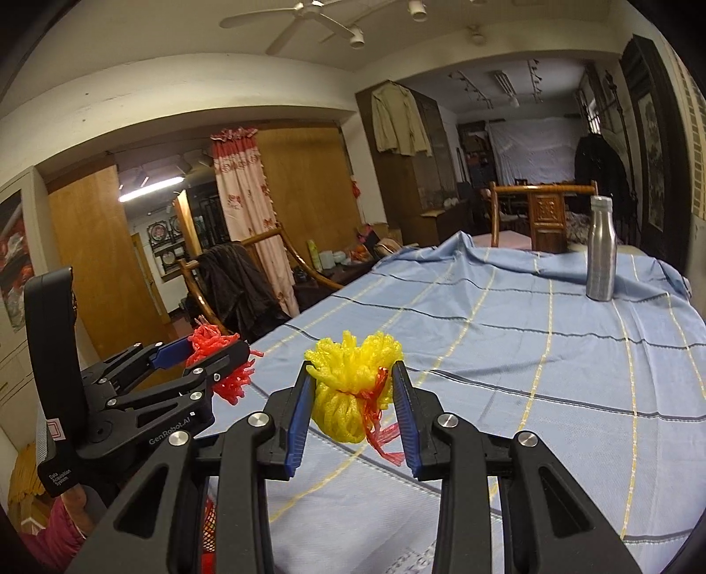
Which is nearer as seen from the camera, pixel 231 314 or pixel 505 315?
pixel 505 315

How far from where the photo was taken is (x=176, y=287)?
13.442ft

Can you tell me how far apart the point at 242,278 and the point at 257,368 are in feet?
2.208

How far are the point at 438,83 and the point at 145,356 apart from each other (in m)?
4.003

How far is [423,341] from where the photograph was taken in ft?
1.463

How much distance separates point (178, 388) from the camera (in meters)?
0.122

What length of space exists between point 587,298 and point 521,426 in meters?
0.368

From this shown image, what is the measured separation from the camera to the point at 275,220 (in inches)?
78.11

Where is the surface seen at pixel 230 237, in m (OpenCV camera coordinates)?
(-0.876, -0.446, 1.740)

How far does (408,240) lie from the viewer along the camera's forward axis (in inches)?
100.82

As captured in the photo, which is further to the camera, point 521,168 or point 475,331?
point 521,168

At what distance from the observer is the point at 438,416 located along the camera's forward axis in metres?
0.076

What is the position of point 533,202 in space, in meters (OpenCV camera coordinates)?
(0.816, -0.447, 0.983)

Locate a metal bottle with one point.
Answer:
[600,249]

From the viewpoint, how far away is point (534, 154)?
345.7 centimetres

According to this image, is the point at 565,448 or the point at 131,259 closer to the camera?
the point at 565,448

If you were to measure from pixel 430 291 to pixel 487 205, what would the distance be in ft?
10.256

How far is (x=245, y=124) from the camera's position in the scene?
165.3 centimetres

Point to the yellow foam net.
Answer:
[348,397]
